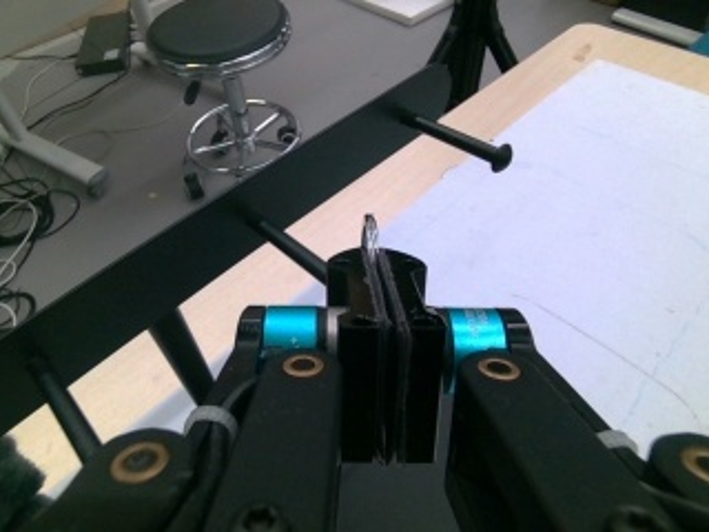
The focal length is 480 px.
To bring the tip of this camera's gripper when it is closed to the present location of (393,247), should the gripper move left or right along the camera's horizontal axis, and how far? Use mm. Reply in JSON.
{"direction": "right", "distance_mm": 26}

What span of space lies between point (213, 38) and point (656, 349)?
0.987 m

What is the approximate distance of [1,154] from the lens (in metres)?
1.476

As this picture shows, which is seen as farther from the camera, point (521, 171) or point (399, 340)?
point (521, 171)

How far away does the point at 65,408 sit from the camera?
0.099 metres

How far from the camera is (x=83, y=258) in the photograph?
4.062ft

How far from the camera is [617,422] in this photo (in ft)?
0.936

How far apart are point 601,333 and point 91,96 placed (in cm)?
192.5

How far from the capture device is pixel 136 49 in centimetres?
183.0

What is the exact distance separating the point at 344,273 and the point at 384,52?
1931 millimetres

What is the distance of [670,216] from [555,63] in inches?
10.47

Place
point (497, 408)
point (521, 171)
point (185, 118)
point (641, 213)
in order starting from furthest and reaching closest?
point (185, 118)
point (521, 171)
point (641, 213)
point (497, 408)

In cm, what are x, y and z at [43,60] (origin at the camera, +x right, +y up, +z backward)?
(-128.7, 84.8, -190.0)

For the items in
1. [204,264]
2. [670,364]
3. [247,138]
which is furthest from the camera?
[247,138]

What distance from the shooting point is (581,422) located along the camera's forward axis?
6.2cm

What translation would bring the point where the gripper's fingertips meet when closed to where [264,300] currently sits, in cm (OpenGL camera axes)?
(-7.1, -1.8, -24.6)

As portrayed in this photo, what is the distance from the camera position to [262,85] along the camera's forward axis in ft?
5.677

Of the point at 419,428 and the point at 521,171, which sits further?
the point at 521,171

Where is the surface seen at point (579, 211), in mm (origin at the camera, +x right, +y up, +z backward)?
(177, 43, -391)

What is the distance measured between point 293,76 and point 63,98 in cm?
86.2

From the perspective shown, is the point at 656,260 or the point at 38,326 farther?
the point at 656,260

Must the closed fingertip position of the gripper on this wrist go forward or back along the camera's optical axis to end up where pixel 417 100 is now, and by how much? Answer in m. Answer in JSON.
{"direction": "forward", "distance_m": 0.053}

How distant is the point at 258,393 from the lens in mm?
66

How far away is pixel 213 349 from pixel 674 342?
0.304 m

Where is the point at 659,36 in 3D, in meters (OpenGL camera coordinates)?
(1.121, 0.847, -1.830)

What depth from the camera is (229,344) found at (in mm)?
336

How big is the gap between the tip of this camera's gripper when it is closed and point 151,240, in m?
0.056
